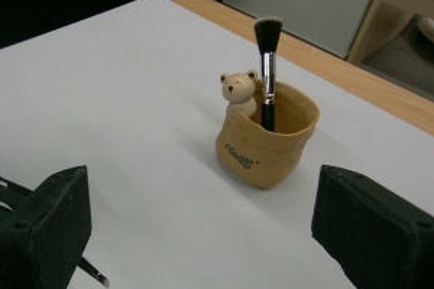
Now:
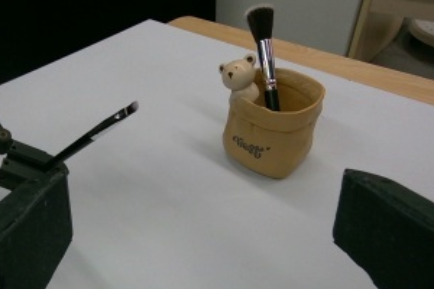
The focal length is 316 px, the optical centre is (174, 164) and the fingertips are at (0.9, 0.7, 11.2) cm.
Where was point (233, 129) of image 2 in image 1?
[227, 138]
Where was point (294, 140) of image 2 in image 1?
[283, 158]
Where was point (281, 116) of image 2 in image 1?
[273, 136]
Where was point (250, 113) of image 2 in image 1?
[245, 127]
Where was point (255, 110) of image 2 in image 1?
[249, 126]
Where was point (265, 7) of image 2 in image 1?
[273, 20]
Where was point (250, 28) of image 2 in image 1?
[257, 36]
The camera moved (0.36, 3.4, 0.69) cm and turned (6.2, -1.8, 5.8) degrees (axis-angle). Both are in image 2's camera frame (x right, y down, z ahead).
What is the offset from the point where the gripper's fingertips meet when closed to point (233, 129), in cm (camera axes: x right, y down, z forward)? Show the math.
Same point in image 1: (227, 138)
Lens distortion: small
Without the rotation = (227, 138) rotated by (-6.2, 1.8, -5.8) degrees = (236, 166)
Shift in y = 166 - 129 = 37 px
Pixels from centre = 166 - 164 = 2 px
Depth = (focal length * move down - pixels from centre * move ahead) / shift = (316 * 3.4 - 2 * 0.69) / 37 = (1074.4 - 1.38) / 37 = 1073.02 / 37 = 29.0 cm
Right of the camera = (x - centre x) * depth / focal length = (233 - 174) * 29.0 / 316 = 5.4 cm
Down from the camera = (y - centre y) * depth / focal length = (129 - 164) * 29.0 / 316 = -3.2 cm
Offset = (right, down, depth) - fingertips = (5.4, -3.2, 29.0) - (0.9, 0.7, 11.2) = (4.5, -3.9, 17.8) cm
Is that point where the fingertips would close? no
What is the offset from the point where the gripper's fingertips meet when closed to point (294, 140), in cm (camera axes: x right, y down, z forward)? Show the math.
Same point in image 1: (283, 158)
Lens distortion: small
Without the rotation = (283, 158) rotated by (-6.2, 1.8, -5.8) degrees = (295, 181)
Shift in y = 181 - 140 = 41 px
Pixels from centre = 181 - 164 = 17 px
Depth = (focal length * move down - pixels from centre * move ahead) / shift = (316 * 3.4 - 17 * 0.69) / 41 = (1074.4 - 11.73) / 41 = 1062.67 / 41 = 25.9 cm
Right of the camera = (x - centre x) * depth / focal length = (294 - 174) * 25.9 / 316 = 9.8 cm
Down from the camera = (y - centre y) * depth / focal length = (140 - 164) * 25.9 / 316 = -2.0 cm
Offset = (right, down, depth) - fingertips = (9.8, -2.0, 25.9) - (0.9, 0.7, 11.2) = (8.9, -2.7, 14.7) cm
Is that point where the fingertips would close? no
